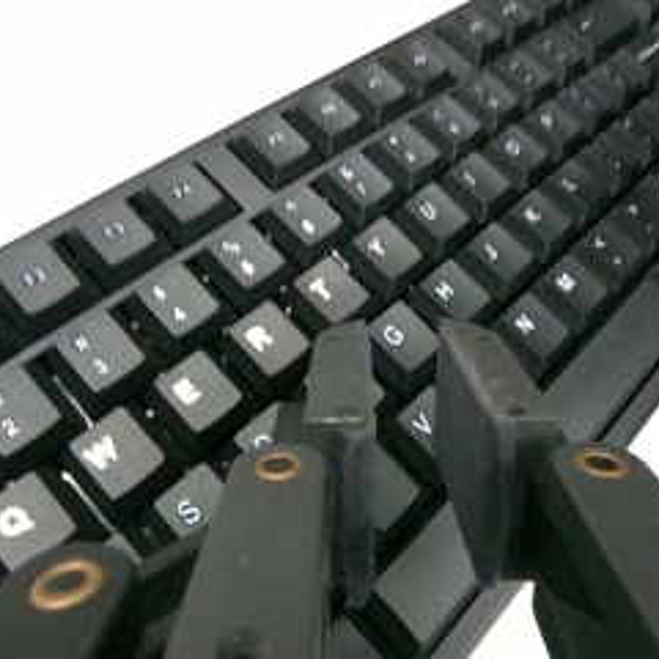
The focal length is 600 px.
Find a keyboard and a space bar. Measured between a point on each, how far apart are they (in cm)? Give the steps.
Keyboard: pixel (545, 174), depth ~ 17.2 cm
Space bar: pixel (586, 394), depth ~ 14.0 cm
Difference across the image ~ 6.0 cm
Depth difference = 17.2 - 14.0 = 3.2 cm
Distance = sqrt(difference across the image**2 + depth difference**2) = sqrt(6.0**2 + 3.2**2) = 6.8 cm
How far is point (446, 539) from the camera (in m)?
0.118
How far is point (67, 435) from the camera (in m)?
0.113
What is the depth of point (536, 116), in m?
0.177
